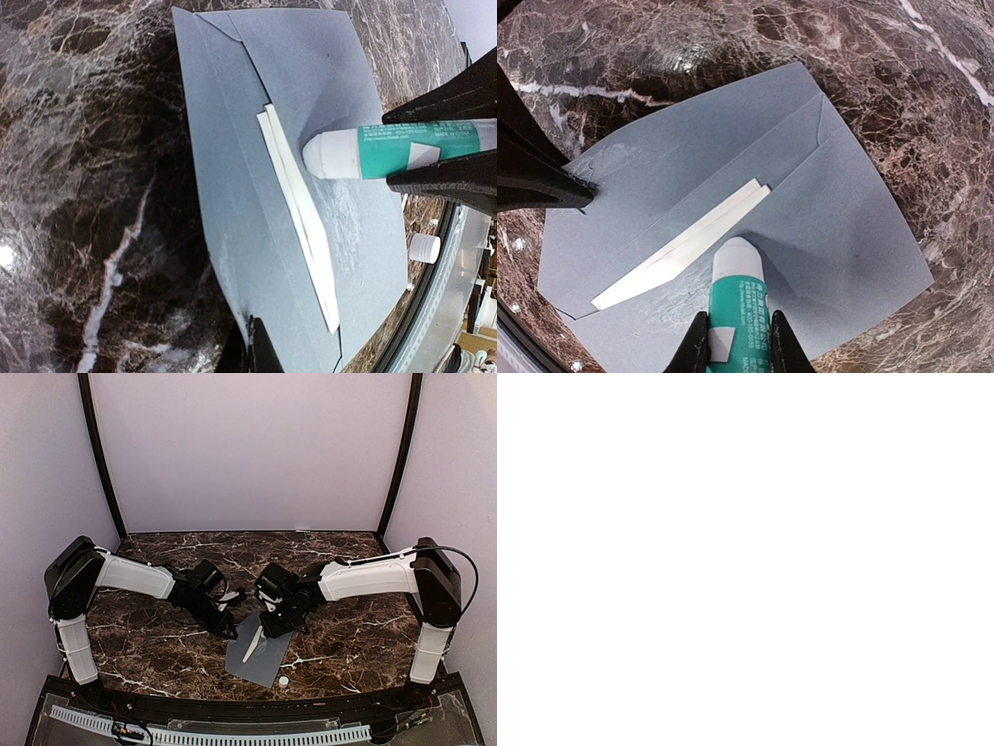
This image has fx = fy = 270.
I'm checking: the spot at pixel (890, 57) further than 20cm from the camera?
Answer:
no
need distance the teal glue stick located at (739, 303) to the cream letter located at (691, 237)
Use a full sentence.
Answer:
Between the teal glue stick located at (739, 303) and the cream letter located at (691, 237), the distance is 4.6cm.
Can you tell how far the cream letter located at (691, 237) is from the camera? Use a full sentence.
Answer:
The depth at the cream letter located at (691, 237) is 12.2cm.
Give the 3D distance separating the spot at pixel (615, 96) and the slate-grey envelope located at (846, 225). Use a full sentence.
Answer:
The spot at pixel (615, 96) and the slate-grey envelope located at (846, 225) sit about 12.8cm from each other.
Is the teal glue stick located at (739, 303) or the slate-grey envelope located at (846, 225) the nearer one? Use a full sentence.
Answer:
Comparing how far the teal glue stick located at (739, 303) and the slate-grey envelope located at (846, 225) are from the camera, the nearer is the teal glue stick.
In terms of distance to the camera, which is greater: the spot at pixel (615, 96) or the spot at pixel (945, 131)? Use a full sentence.
Answer:
For the spot at pixel (615, 96) versus the spot at pixel (945, 131), the deeper object is the spot at pixel (615, 96).
is the camera less than 14cm away from the spot at pixel (903, 135)
Answer:
yes
Length of the straight line joining the spot at pixel (945, 131) and the spot at pixel (903, 135)? Use a full sentence.
Answer:
The distance of the spot at pixel (945, 131) from the spot at pixel (903, 135) is about 2.4cm.
